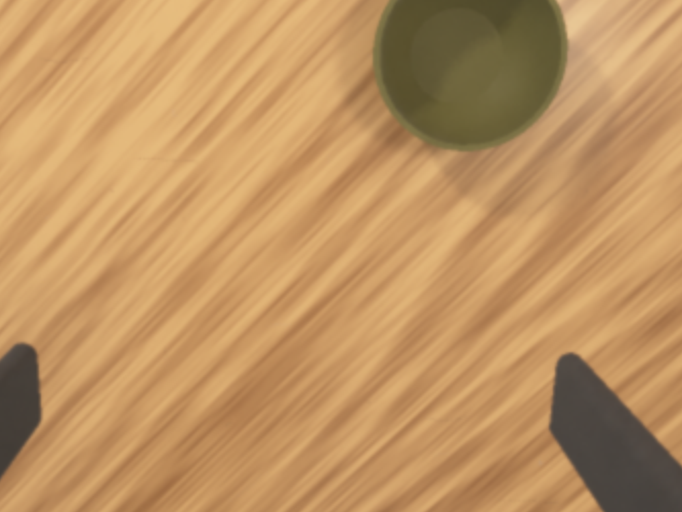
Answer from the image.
Question: Between the bowl @ (470, 52) and the point at (7, 347), what's the distance? Round it. Tell me briefly.
Answer: Looks like 29 centimeters.

Question: Between the point at (498, 232) and the point at (185, 470), what's the distance? Round it. Tell me briefly.
Answer: Looks like 22 centimeters.

Question: Between the point at (326, 470) and the point at (445, 62), what's the distance? Round it. Tell me briefly.
Answer: Looks like 23 centimeters.

Question: Between the point at (19, 476) and the point at (39, 238), what's the distance? Round it. Tell me briefly.
Answer: Looks like 14 centimeters.

Question: the point at (185, 470) or the bowl @ (470, 52) nearer to camera
Tell me briefly.
Answer: The bowl @ (470, 52) sits closer.

Question: Along the viewing direction, how far away is the point at (326, 470)? Round it. Tell me briefly.
Answer: Close to 42 centimeters.

